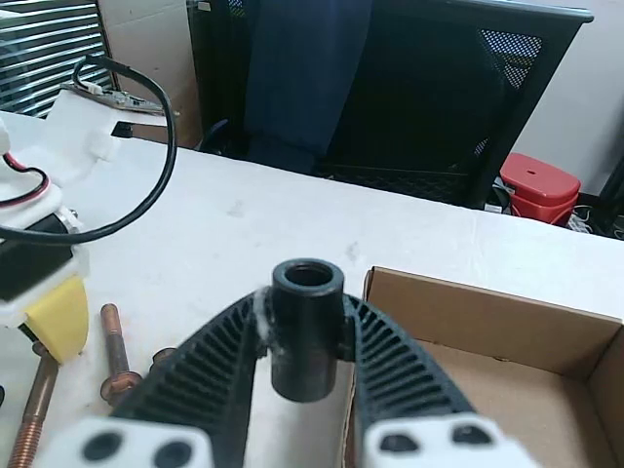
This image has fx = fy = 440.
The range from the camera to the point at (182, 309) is 0.29 m.
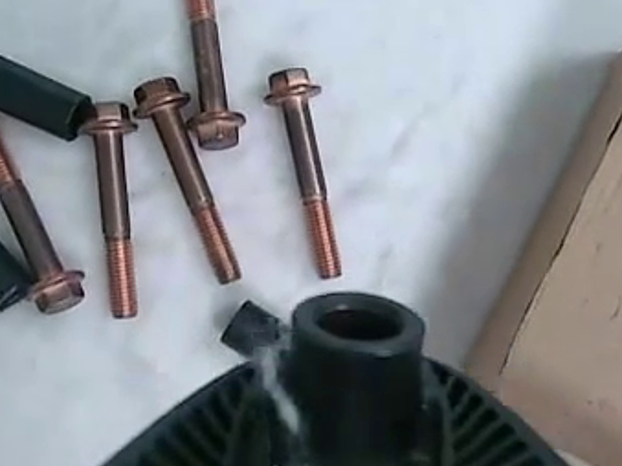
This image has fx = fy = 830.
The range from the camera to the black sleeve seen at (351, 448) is 0.12 m.
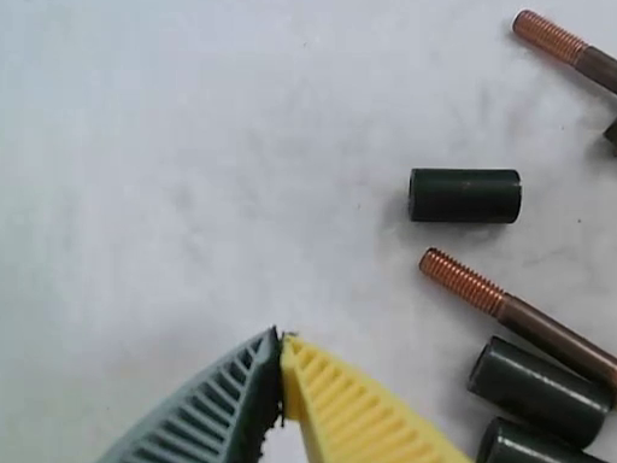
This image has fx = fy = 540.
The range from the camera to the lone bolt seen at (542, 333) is 0.16 m.
